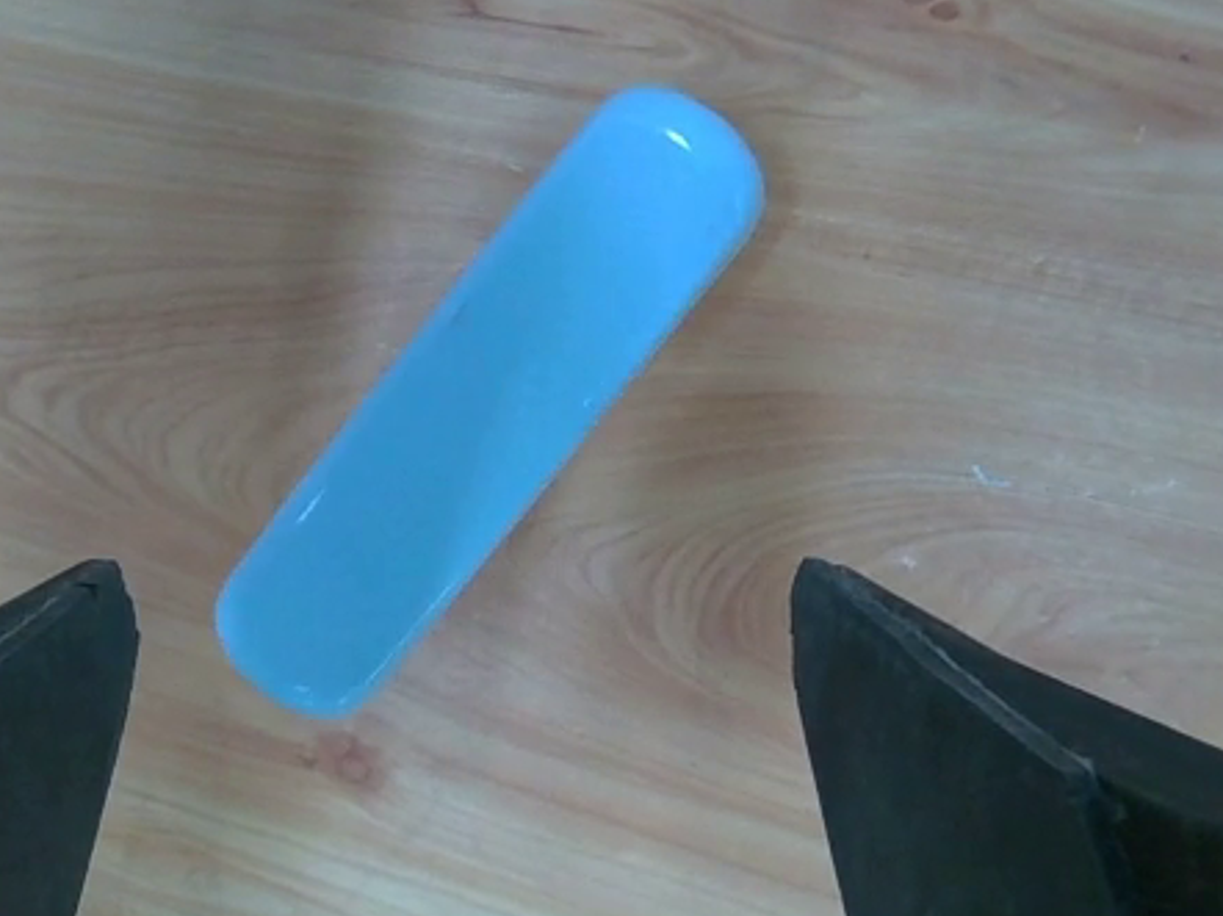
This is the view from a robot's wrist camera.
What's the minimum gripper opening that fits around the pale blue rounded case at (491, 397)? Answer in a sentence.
The pale blue rounded case at (491, 397) has a width of 2.7 centimetres.
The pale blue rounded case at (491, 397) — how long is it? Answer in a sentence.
The real-world length of the pale blue rounded case at (491, 397) comes to approximately 10.3 centimetres.
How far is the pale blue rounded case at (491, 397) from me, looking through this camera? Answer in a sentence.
The distance from the camera to the pale blue rounded case at (491, 397) comes out to 16.5 centimetres.
